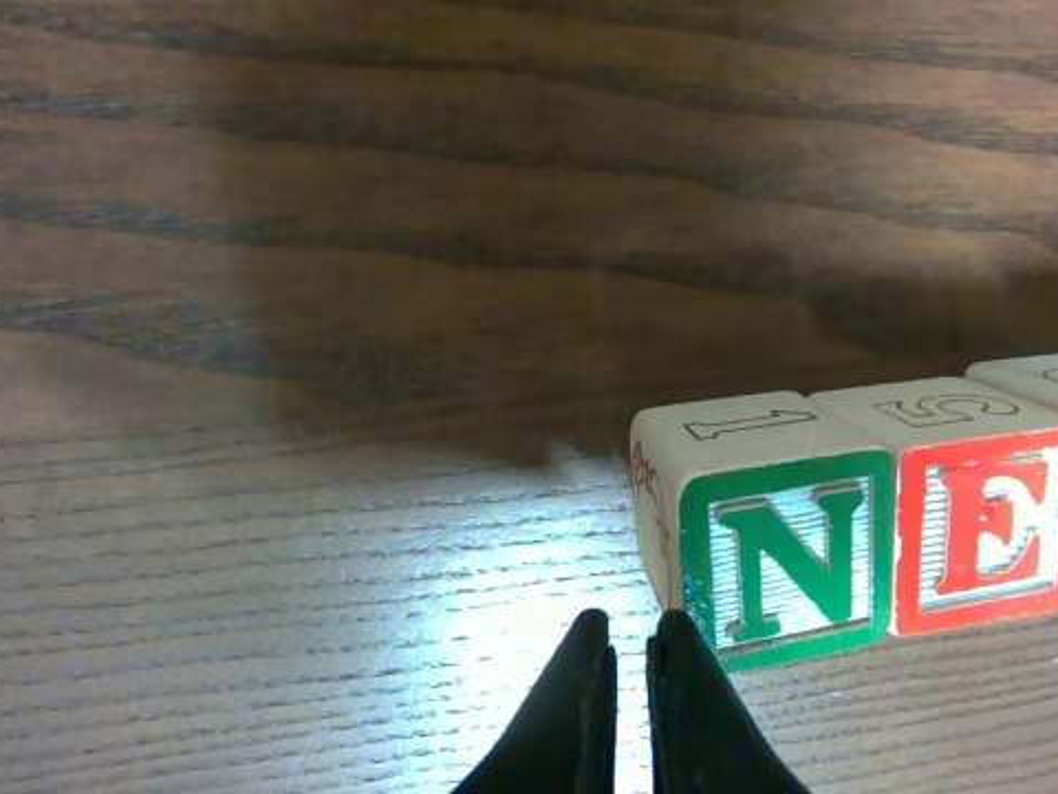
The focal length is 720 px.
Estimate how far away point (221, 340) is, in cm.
10.2
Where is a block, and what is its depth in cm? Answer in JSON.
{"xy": [761, 477], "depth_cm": 9.1}
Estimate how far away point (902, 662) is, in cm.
14.1
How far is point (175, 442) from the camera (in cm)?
10.4
